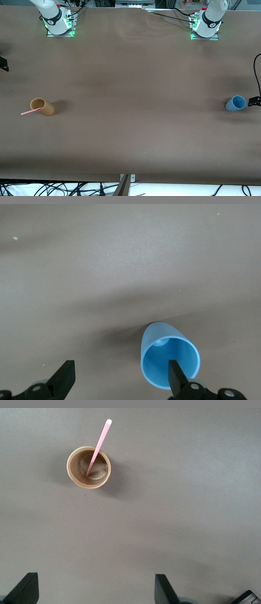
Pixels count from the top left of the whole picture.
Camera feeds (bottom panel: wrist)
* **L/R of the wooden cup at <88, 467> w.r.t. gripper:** left
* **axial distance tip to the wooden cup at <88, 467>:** 0.293 metres
